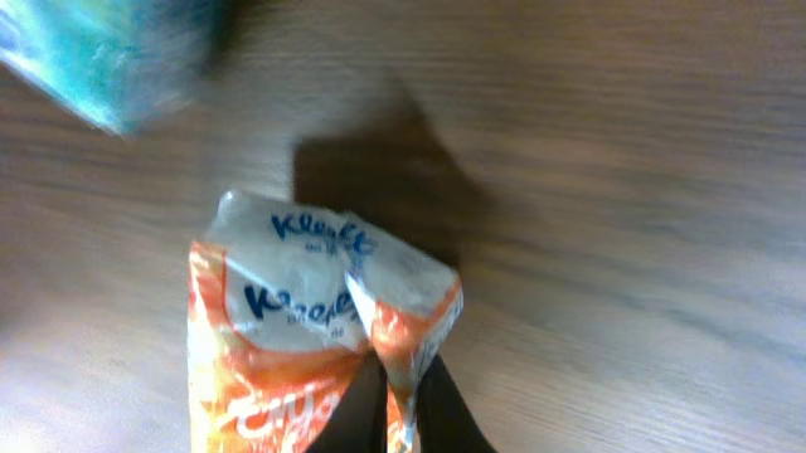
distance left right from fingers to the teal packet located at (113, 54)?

4 centimetres left to line up with the teal packet located at (113, 54).

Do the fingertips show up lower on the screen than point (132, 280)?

Yes.

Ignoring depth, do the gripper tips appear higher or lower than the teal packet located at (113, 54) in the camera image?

In the camera image, the gripper tips appear lower than the teal packet located at (113, 54).

